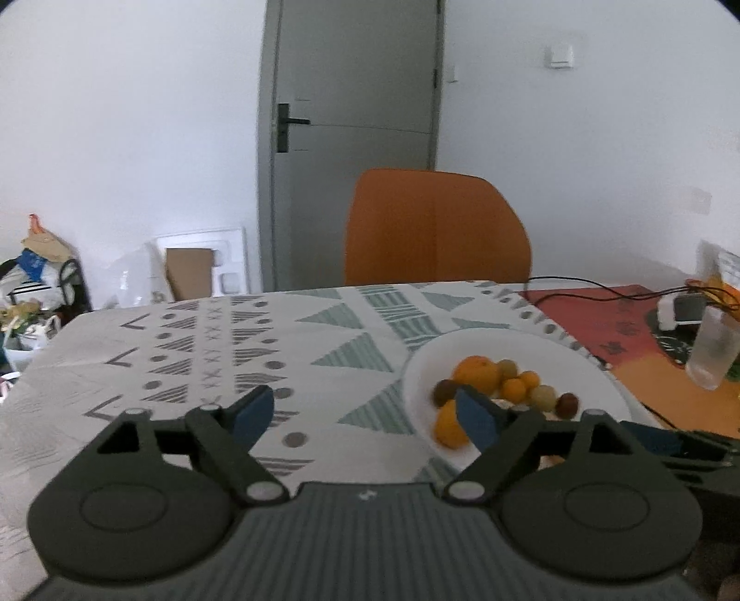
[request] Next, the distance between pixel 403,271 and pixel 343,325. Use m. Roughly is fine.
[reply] roughly 0.38 metres
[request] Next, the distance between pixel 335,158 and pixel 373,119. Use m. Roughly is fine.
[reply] roughly 0.28 metres
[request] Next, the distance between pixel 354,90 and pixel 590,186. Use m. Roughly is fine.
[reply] roughly 1.16 metres
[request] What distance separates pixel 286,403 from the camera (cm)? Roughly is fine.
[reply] The camera is 28 centimetres from pixel 286,403.
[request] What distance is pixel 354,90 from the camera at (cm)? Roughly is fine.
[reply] Looks like 141 centimetres.
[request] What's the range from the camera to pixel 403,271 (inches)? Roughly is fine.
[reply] Its depth is about 30 inches.
